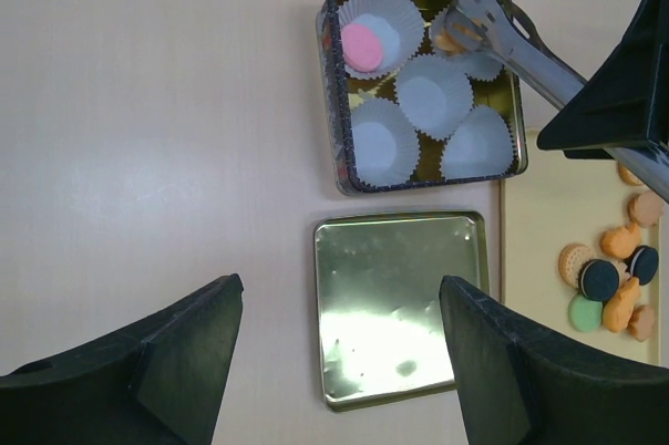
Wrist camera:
- If the black cookie at 599,279 is to end up where the pink cookie at 362,48 is now, must it go left or right in the camera view?
= left
- Would a gripper moving from the black cookie at 599,279 to the pink cookie at 362,48 need to go leftward in the frame?
= yes
